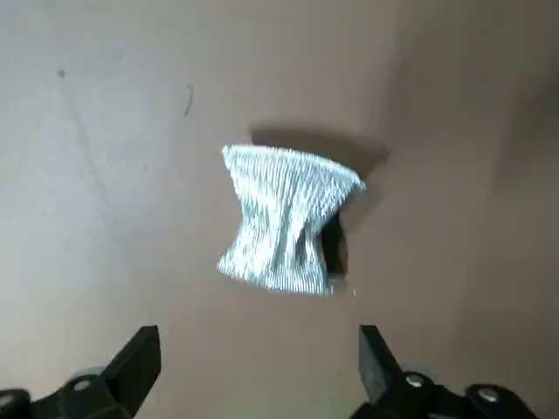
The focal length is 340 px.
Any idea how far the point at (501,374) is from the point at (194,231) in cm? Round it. 31 centimeters
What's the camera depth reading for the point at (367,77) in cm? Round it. 21 centimeters
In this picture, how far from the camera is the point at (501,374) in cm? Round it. 31 centimeters
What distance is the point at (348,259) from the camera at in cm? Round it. 27 centimeters
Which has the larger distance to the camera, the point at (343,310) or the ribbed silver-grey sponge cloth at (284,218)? the point at (343,310)
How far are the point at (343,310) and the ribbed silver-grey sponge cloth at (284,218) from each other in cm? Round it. 12 centimeters
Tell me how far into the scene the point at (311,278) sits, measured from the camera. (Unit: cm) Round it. 25 centimeters
